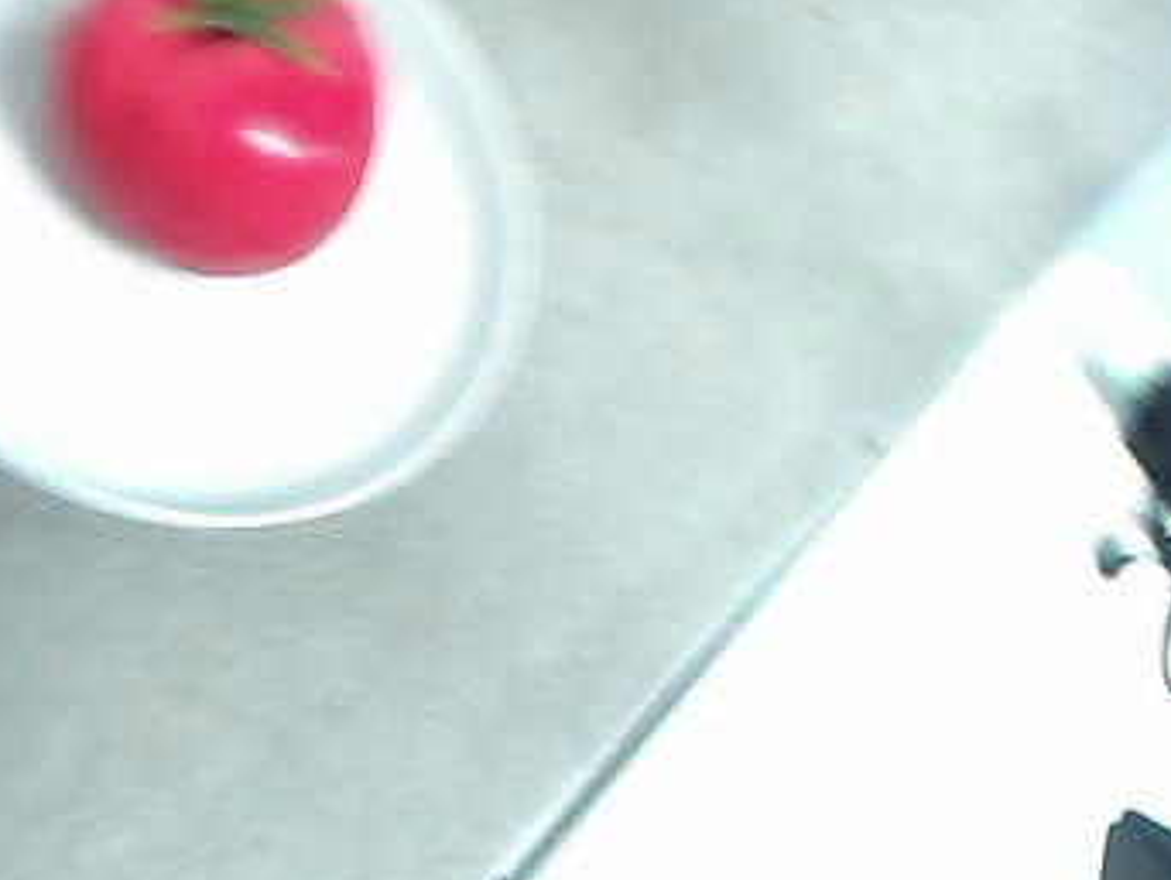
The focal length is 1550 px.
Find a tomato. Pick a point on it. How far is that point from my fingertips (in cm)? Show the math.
Where the fingertips would meet: pixel (545, 861), depth ≈ 12.3 cm
Tomato: pixel (213, 59), depth ≈ 36.0 cm
Forward = object depth − fingertip depth = 36.0 − 12.3 = 23.7 cm
Right of the fingertips ≈ -7.5 cm
Down from the fingertips ≈ -12.9 cm
Straight-line distance = √(forward² + right² + down²) = √(23.7² + (-7.5)² + (-12.9)²) = 28.0 cm
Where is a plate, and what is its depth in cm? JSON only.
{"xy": [138, 385], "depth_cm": 38.9}
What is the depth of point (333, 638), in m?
0.397
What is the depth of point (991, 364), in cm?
54.7
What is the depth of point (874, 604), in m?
0.489
